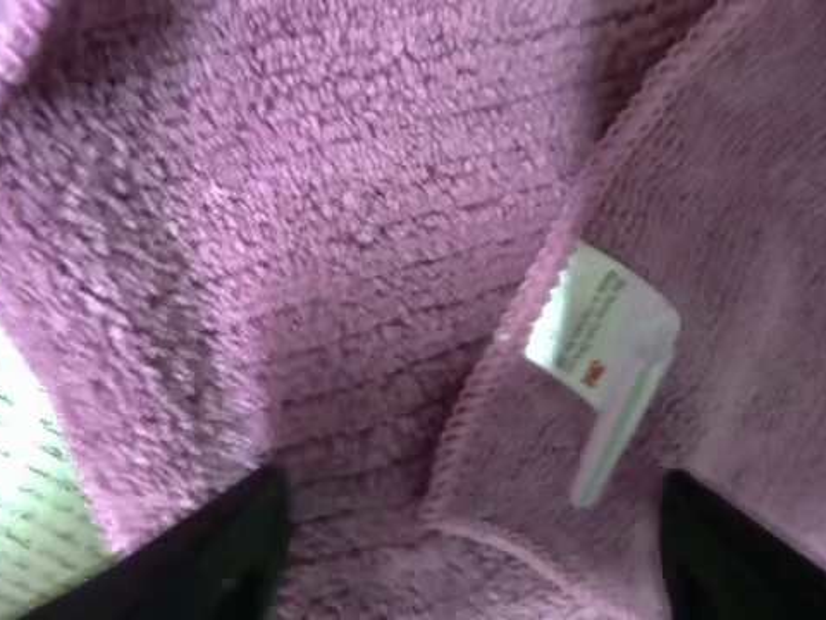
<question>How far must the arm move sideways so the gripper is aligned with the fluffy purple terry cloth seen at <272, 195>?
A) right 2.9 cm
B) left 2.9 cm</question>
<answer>B</answer>
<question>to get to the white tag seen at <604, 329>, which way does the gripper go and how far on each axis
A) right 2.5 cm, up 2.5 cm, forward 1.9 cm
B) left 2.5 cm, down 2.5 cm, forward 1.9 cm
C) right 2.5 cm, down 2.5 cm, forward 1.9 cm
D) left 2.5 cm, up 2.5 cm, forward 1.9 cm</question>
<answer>A</answer>
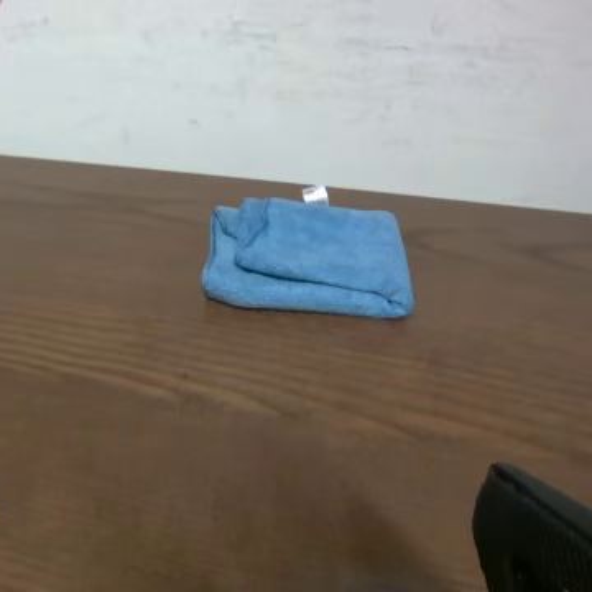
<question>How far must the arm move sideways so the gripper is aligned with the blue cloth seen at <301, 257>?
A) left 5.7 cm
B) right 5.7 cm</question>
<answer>B</answer>
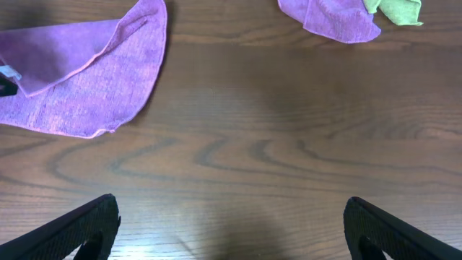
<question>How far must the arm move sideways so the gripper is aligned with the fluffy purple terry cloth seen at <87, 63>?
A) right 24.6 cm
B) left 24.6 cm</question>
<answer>B</answer>
